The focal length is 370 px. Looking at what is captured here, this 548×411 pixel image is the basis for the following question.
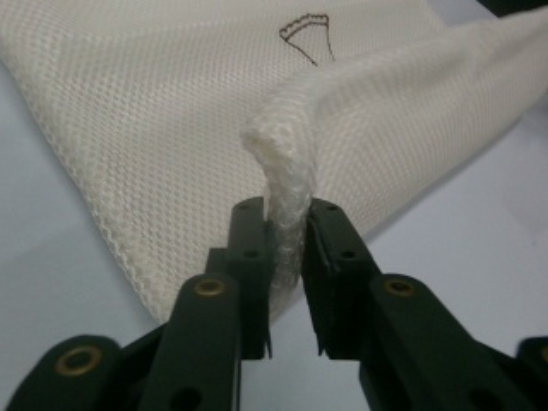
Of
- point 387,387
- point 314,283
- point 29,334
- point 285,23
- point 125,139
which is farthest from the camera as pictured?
point 285,23

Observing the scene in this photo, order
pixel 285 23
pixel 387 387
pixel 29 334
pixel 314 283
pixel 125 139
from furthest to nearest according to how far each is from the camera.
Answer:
pixel 285 23, pixel 125 139, pixel 29 334, pixel 314 283, pixel 387 387

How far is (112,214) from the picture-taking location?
0.155 metres

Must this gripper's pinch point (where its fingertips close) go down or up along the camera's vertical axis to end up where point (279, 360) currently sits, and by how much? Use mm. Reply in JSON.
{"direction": "down", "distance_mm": 59}

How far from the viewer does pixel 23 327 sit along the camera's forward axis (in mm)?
127

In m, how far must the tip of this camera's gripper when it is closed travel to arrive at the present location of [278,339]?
0.073

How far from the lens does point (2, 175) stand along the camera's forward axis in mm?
147

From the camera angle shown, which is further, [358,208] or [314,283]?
[358,208]

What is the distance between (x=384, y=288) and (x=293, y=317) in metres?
0.111

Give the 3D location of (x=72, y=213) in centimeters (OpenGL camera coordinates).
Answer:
(-8.6, -0.3, -15.3)

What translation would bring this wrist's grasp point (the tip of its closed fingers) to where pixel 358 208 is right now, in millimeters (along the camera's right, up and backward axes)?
(43, 6, -86)

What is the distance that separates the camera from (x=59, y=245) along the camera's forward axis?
144mm

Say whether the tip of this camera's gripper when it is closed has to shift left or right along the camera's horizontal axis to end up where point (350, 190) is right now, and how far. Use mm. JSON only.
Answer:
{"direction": "right", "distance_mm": 38}

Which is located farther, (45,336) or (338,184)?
(338,184)

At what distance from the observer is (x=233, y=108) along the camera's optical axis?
0.216 m

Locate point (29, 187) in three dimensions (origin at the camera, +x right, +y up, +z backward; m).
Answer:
(-0.103, 0.008, -0.150)

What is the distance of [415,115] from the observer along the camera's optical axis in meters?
0.229

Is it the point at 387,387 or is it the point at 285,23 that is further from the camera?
the point at 285,23

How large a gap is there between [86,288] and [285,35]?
22.4 centimetres

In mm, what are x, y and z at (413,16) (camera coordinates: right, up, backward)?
(142, 193, -388)

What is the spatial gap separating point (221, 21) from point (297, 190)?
19.4 cm

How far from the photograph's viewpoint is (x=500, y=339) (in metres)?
0.223

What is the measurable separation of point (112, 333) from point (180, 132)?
0.340 ft

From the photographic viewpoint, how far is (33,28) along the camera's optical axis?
181 mm

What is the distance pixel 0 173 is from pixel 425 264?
0.734ft

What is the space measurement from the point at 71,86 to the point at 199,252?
10.5 centimetres

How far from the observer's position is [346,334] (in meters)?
0.076
